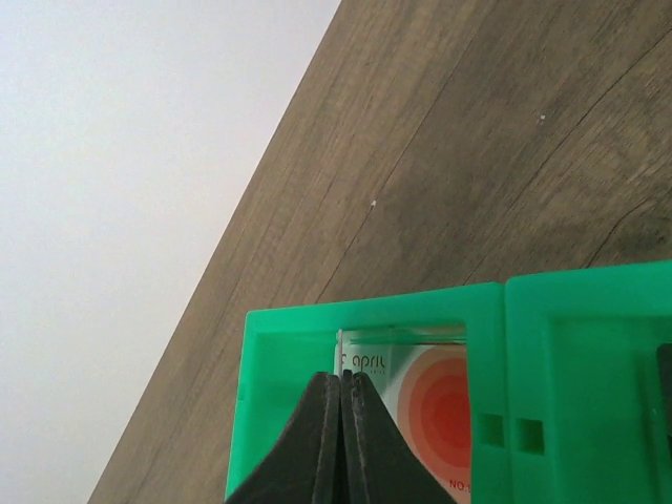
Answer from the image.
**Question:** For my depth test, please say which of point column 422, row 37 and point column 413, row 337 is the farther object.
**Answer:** point column 422, row 37

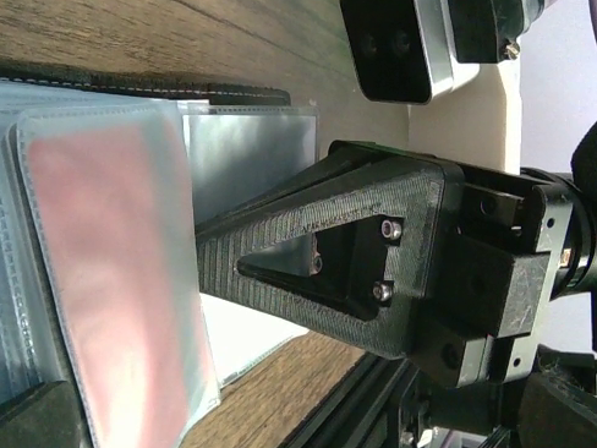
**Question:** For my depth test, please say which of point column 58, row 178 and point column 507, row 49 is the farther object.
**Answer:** point column 507, row 49

